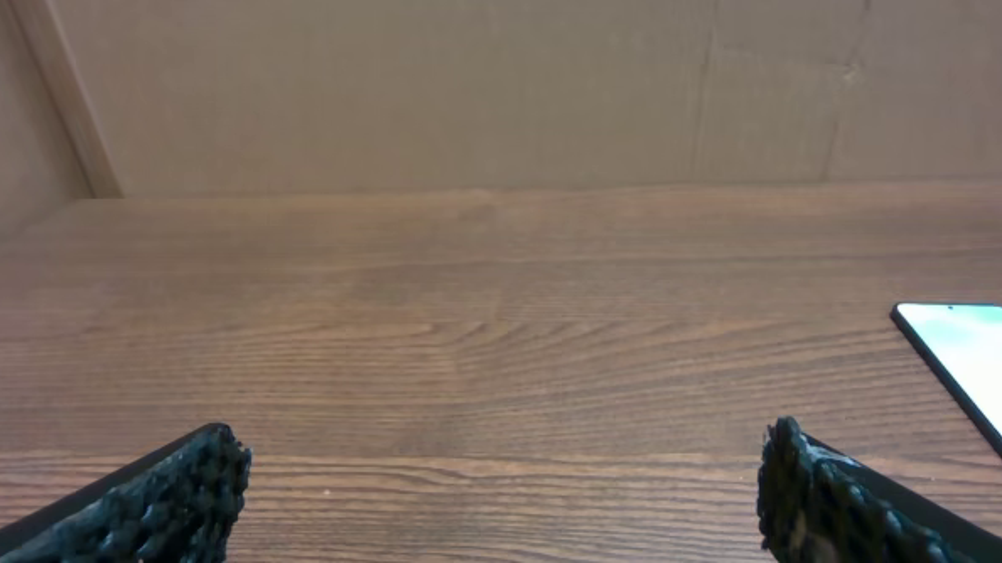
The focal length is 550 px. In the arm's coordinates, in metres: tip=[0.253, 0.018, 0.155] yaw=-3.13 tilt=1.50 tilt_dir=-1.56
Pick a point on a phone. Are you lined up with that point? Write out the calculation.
Phone: pixel (982, 349)
Spot straight below the gripper: below the image
Offset right in the image: about 0.295 m
Offset up in the image: about 0.206 m
Image right, in the arm's axes = (cos(yaw), sin(yaw)) = (cos(-3.13), sin(-3.13)) = (-1.000, -0.012)
Image up, in the arm's axes = (-sin(yaw), cos(yaw)) = (0.012, -1.000)
Move = offset right * image right + offset up * image up = 0.295 * (-1.000, -0.012) + 0.206 * (0.012, -1.000) = (-0.293, -0.210) m
Target = tip + move = (0.253, 0.018) + (-0.293, -0.210) = (-0.040, -0.192) m
Length of the move = sqrt((-0.293)^2 + (-0.210)^2) = 0.360 m
Lined up (within 0.02 m)? 0.360 >= 0.02, so no
